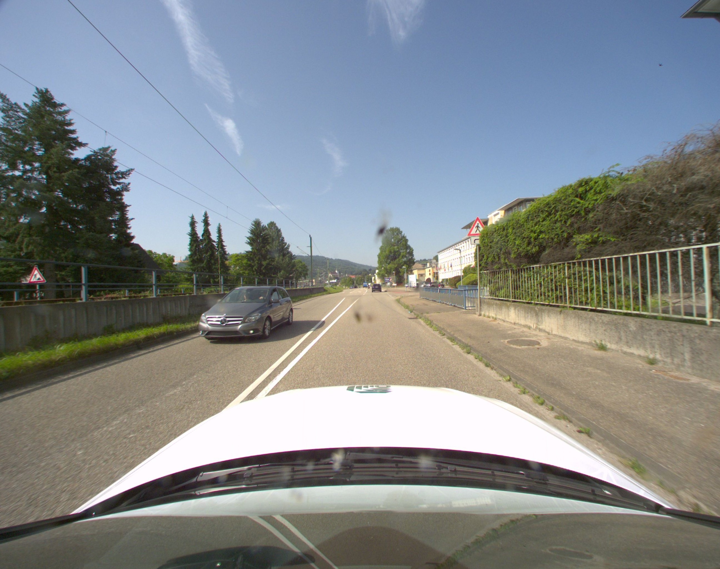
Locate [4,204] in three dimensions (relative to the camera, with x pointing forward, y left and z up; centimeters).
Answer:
(2027, 2715, 583)

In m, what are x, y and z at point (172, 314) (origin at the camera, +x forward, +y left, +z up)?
(10.19, 7.27, -1.17)

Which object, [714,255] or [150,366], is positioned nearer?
[714,255]

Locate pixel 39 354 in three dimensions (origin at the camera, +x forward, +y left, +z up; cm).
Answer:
(516, 624, -135)

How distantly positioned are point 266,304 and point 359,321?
13.8 feet

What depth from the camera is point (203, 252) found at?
46.8 meters

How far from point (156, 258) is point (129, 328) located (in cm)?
6384

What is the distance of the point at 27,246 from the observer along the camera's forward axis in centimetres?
1901

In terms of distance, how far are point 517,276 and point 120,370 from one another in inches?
396

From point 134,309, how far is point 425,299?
60.7 ft

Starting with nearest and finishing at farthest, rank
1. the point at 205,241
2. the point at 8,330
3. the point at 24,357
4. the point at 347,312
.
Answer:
the point at 24,357, the point at 8,330, the point at 347,312, the point at 205,241

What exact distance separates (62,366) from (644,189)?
10.6 metres

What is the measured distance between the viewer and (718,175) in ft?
11.2

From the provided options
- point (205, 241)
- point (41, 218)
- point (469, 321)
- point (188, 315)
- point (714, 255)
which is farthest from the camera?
point (205, 241)

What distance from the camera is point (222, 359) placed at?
586cm

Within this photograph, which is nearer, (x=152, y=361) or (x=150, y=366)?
(x=150, y=366)

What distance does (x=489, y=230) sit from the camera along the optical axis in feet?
31.0

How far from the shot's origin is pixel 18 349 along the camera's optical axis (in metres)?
5.57

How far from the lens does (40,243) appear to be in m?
19.5

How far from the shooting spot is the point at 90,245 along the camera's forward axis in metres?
21.4

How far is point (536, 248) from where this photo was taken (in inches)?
283

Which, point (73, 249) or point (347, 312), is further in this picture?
point (73, 249)

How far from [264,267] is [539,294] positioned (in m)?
63.9
